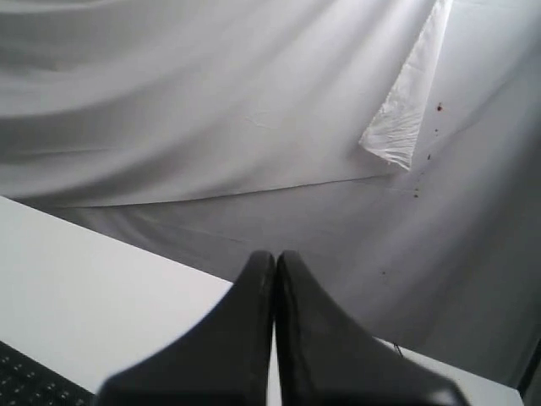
left or right from the fingertips to the keyboard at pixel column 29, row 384: Left
Up/down to aim the gripper at the keyboard (camera frame): Down
the keyboard forward separation from the jaw tips along the tool axis: 23.8 centimetres
